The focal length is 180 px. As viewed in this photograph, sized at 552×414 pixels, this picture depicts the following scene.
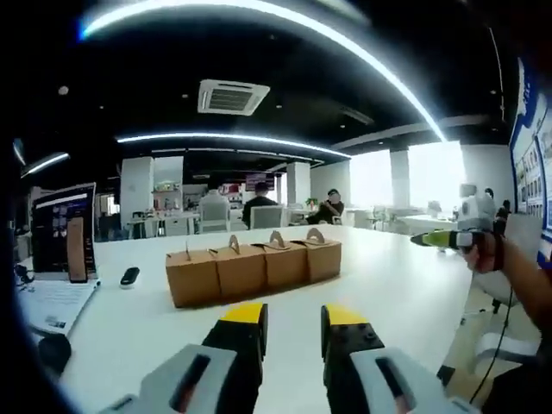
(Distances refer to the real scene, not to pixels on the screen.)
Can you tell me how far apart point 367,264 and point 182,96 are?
10.059 feet

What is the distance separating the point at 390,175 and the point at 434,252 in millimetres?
4355

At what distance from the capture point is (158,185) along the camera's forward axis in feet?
10.156

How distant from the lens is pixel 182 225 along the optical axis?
276.4cm

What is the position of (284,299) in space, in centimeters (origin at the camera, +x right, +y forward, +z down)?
(-1.0, 32.8, 15.0)

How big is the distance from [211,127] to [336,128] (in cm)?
275.8

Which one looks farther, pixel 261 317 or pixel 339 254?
pixel 339 254

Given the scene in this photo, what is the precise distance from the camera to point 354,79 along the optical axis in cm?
189.3

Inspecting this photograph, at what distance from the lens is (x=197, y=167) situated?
510.2cm

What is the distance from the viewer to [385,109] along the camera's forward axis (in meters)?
2.601

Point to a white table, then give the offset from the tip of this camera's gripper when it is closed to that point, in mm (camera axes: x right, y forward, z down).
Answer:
(397, 285), offset (250, 222, 94)

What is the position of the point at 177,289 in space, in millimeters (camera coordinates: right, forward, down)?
(-199, 263, 120)

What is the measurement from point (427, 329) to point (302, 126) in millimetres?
4087

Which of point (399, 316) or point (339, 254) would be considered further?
point (339, 254)

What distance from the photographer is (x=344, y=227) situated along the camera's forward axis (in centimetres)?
128.8

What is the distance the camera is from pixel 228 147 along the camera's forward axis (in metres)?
4.590

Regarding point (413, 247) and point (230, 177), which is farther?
point (230, 177)

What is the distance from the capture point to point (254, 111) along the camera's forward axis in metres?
2.848
